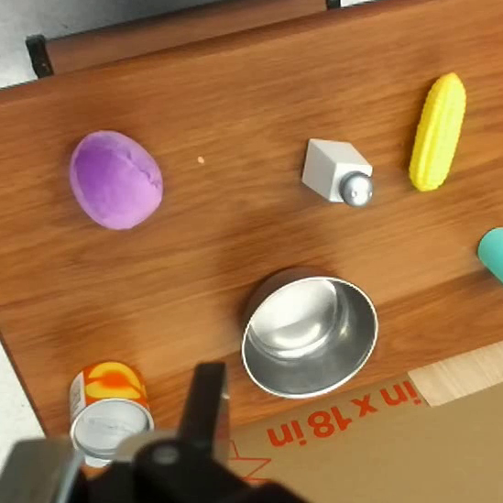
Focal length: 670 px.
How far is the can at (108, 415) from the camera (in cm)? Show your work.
True size: about 7.3 cm
Edges: (95, 363), (117, 448)
Size in pixels = sqrt((117 - 95)^2 + (448 - 363)^2) = 88 px
Distance = focal length * true size / size in pixels = 670 * 7.3 / 88 = 55.6 cm
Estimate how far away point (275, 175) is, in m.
0.52
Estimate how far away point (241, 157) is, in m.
0.51
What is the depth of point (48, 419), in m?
0.58
